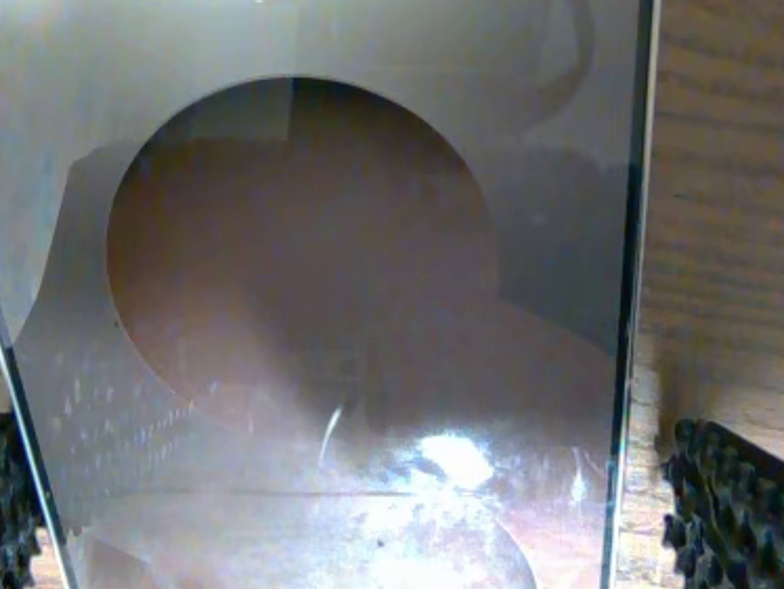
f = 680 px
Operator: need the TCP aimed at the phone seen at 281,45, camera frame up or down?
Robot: Up from the camera's view.
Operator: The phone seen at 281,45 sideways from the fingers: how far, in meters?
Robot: Close to 0.009 m left.
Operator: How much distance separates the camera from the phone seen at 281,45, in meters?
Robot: It's about 0.069 m away.
